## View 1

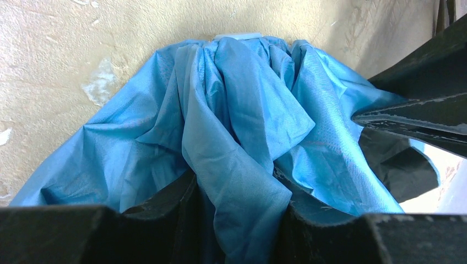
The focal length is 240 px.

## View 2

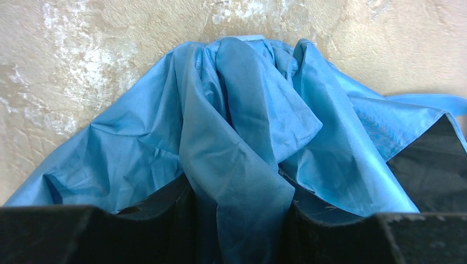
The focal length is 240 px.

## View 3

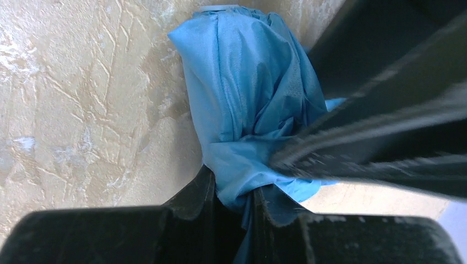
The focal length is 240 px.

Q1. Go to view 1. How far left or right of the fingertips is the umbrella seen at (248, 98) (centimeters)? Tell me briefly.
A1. Estimate: 0.6 cm to the right.

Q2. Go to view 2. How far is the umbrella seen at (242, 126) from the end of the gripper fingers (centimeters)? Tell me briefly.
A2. Something like 6.0 cm.

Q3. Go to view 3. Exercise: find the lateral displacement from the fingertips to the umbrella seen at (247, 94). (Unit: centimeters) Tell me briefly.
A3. 0.6 cm to the right.

